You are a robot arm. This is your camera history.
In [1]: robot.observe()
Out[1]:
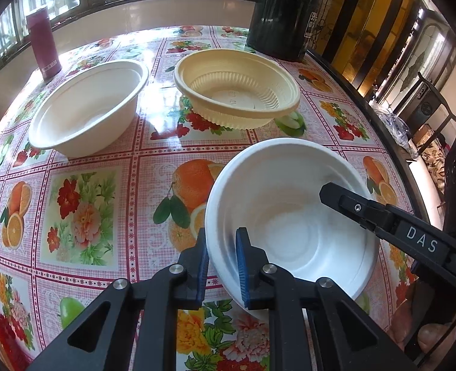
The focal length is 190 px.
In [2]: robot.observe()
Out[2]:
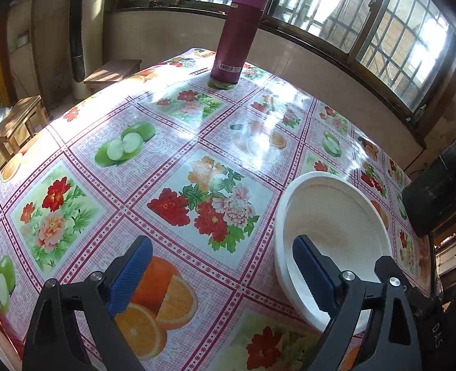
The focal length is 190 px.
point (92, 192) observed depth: 14.6cm
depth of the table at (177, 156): 19.9cm
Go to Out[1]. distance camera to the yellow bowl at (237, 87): 23.7cm
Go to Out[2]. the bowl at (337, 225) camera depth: 17.2cm
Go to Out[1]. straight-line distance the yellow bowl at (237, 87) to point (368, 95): 157.1cm
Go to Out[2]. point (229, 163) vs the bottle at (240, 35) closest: Point (229, 163)
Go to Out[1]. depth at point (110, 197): 14.3cm
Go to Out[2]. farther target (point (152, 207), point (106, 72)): Point (106, 72)
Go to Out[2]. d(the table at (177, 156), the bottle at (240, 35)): 26.3cm
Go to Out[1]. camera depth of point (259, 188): 14.6cm
